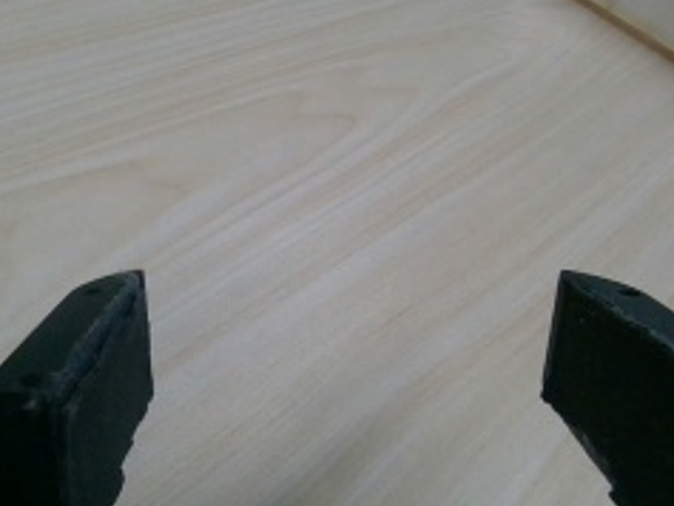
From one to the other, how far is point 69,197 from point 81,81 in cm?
5.7

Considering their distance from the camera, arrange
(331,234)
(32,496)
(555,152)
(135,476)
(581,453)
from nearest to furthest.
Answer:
(32,496)
(135,476)
(581,453)
(331,234)
(555,152)

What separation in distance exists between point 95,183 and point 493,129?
166 mm

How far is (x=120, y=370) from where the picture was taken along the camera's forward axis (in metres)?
0.08

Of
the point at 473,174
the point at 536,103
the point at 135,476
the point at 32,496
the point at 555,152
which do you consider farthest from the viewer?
the point at 536,103

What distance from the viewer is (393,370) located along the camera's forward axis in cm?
17.7

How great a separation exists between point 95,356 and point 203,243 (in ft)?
0.37

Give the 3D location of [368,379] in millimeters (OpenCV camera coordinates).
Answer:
(8, 36, 173)

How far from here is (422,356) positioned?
183mm

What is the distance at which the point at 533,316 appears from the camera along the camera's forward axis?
206 millimetres

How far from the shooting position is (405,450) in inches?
6.39

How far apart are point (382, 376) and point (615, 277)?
0.11 metres

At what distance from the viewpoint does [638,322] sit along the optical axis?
84mm

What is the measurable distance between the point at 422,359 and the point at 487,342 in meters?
0.03

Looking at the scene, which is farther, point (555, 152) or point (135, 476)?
point (555, 152)

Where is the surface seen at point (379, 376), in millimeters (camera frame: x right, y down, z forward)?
(12, 35, 174)

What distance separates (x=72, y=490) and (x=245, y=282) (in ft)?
0.38

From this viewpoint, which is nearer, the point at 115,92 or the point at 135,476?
the point at 135,476

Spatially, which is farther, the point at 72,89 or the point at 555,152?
the point at 555,152

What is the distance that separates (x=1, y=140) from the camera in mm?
189

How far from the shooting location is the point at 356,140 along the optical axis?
0.24 meters

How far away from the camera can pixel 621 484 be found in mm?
85

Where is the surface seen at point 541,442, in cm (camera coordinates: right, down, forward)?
(5.7, 5.3, 17.6)
